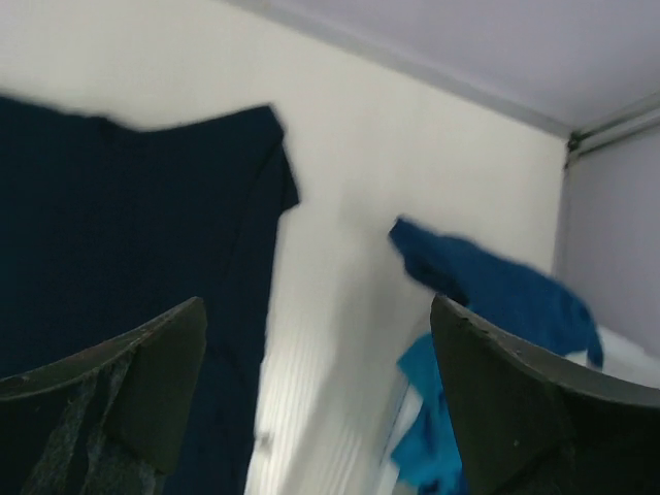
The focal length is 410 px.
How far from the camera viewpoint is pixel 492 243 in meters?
0.452

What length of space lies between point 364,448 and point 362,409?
0.035 m

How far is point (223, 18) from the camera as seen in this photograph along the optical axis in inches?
15.53

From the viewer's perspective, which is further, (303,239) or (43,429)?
(303,239)

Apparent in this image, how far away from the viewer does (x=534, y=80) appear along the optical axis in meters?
0.429

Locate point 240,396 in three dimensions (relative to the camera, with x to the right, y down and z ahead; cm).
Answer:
(-7.6, 12.4, 34.3)

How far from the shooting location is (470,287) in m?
0.290

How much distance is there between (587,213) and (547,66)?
18.6cm

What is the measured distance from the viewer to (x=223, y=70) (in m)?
0.386

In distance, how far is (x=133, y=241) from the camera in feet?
1.114

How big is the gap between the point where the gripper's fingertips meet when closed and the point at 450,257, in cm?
18.4

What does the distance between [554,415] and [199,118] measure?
0.375 m

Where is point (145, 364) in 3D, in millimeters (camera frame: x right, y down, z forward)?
(-44, 27, 96)

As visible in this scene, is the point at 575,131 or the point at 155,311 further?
the point at 575,131

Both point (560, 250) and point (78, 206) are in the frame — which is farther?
point (560, 250)

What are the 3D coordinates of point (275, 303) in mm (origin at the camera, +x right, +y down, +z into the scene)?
(-49, 48, 371)

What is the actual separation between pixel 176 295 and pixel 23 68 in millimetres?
230

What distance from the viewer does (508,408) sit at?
0.088 metres

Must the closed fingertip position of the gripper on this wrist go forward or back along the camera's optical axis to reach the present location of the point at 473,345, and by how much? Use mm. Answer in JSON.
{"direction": "back", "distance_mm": 42}

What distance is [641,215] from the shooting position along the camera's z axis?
42.1cm

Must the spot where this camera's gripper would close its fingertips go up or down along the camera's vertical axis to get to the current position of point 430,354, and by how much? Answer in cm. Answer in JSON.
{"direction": "down", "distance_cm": 4.9}

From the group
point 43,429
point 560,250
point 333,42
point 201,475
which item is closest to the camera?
point 43,429

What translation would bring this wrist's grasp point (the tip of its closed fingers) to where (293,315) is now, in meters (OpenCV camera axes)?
(-0.030, 0.039, 0.225)

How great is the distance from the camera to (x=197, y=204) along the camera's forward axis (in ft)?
1.167

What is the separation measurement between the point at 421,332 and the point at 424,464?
0.396 ft

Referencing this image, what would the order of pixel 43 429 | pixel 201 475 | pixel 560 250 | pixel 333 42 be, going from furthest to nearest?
pixel 560 250 → pixel 333 42 → pixel 201 475 → pixel 43 429

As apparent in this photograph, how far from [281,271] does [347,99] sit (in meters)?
0.194
